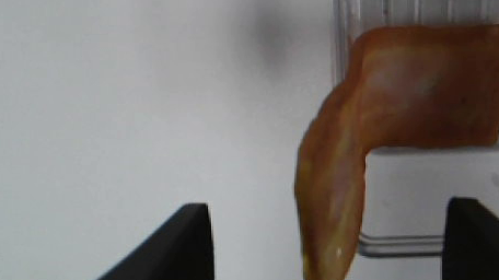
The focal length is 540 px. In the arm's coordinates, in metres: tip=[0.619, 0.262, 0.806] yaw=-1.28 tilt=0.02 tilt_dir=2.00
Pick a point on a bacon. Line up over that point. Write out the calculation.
Bacon: at (385, 115)
Spot straight below the gripper: (324, 239)
Error right in the picture ≈ 0.020 m
Error up in the picture ≈ 0.001 m
Picture right, in the arm's axes = (cos(yaw), sin(yaw)) = (cos(-1.28), sin(-1.28)) = (0.287, -0.958)
Picture up, in the arm's axes = (-sin(yaw), cos(yaw)) = (0.958, 0.287)
Move = error right · picture right + error up · picture up = 0.020 · (0.287, -0.958) + 0.001 · (0.958, 0.287) = (0.007, -0.019) m
New position = tip + move = (0.619, 0.262) + (0.007, -0.019) = (0.626, 0.243) m
Distance to move = √(0.007² + (-0.019)²) = 0.02025 m
Lined up before moving (within 0.02 m)? 0.02025 ≥ 0.02, so no
